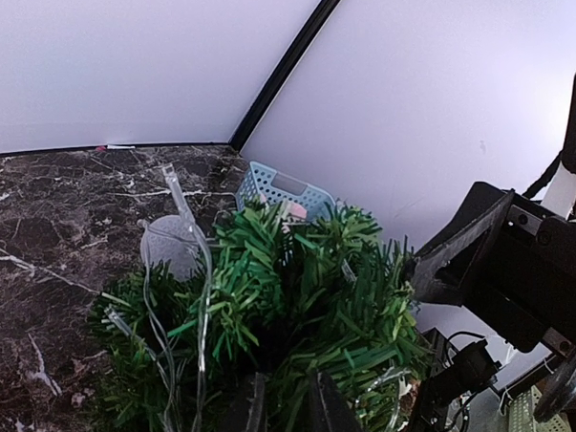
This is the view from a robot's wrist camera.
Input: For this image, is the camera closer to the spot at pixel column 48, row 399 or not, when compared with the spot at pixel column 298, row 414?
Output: nope
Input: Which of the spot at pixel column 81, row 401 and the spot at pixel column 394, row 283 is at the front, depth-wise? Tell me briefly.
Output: Looks like the spot at pixel column 394, row 283.
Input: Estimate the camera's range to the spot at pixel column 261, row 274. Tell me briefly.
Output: Approximately 12.8 cm.
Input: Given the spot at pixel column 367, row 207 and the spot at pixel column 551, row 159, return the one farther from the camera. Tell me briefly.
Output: It would be the spot at pixel column 367, row 207.
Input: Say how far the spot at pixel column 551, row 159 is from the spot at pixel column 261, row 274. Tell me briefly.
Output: They're about 71.8 cm apart.
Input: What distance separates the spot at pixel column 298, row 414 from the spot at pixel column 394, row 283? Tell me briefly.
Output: About 5.9 cm apart.
